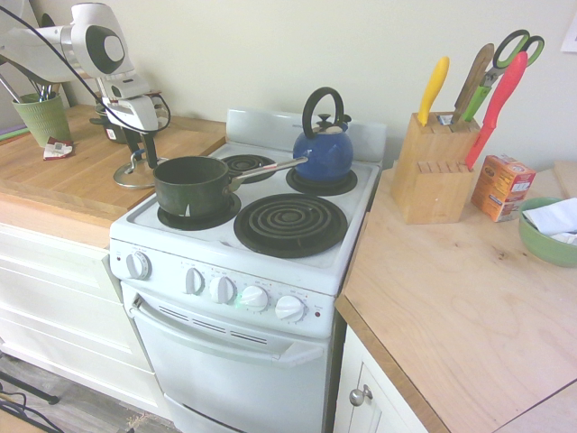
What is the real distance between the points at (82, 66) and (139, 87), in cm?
11.4
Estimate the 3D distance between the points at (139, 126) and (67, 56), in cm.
18.1
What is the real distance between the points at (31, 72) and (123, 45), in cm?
18.6
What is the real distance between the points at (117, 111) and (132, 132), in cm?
7.0
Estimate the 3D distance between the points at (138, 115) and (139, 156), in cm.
19.1
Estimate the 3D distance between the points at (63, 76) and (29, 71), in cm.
5.5
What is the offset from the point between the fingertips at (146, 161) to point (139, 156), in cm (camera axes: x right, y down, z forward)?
-2.8, -1.8, 2.2
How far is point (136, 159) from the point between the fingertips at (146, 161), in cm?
4.0
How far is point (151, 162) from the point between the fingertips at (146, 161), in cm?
5.1
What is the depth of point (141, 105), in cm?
74.9
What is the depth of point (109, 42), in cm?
66.5
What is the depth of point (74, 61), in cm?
64.2
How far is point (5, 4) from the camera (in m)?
0.442
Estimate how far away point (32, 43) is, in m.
0.629
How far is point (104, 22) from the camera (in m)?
0.688
